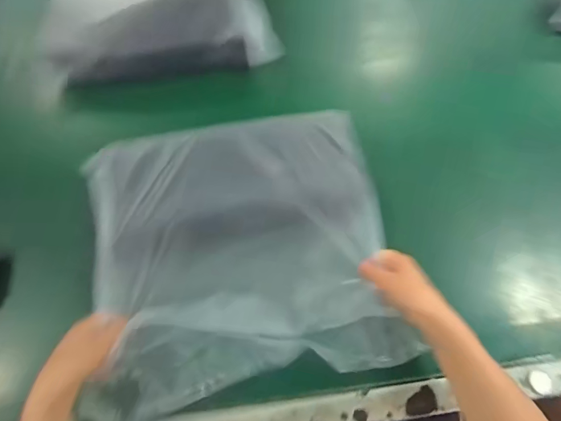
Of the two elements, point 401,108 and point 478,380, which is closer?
point 478,380

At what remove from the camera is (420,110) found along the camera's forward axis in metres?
0.897

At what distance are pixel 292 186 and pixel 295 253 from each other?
10.2 cm

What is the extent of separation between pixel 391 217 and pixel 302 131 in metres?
0.428

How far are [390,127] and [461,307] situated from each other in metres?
0.449

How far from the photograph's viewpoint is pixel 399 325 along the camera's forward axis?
0.515m

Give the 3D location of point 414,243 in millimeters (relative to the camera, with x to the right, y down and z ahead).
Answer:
(325, 80, 919)

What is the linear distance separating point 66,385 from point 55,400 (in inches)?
0.65

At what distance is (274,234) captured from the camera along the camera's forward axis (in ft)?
1.956

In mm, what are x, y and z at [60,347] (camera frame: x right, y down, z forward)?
(-247, 155, 479)

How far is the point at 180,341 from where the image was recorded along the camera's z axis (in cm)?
54.0

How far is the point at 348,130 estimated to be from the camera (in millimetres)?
609

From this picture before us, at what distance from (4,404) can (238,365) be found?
34.1cm

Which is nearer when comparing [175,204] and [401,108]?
[175,204]

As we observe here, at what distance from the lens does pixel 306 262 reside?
1.922 feet

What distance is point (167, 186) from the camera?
1.935ft

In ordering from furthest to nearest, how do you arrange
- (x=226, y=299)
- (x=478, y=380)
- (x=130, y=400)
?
(x=226, y=299)
(x=130, y=400)
(x=478, y=380)

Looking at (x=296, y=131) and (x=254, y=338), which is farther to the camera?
(x=296, y=131)

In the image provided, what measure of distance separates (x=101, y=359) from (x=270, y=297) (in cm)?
22.1

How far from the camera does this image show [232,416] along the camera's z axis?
51.6cm

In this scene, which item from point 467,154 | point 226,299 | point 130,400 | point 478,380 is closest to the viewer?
point 478,380

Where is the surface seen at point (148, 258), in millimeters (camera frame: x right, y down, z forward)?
(-179, 65, 560)

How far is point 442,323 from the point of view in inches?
19.02
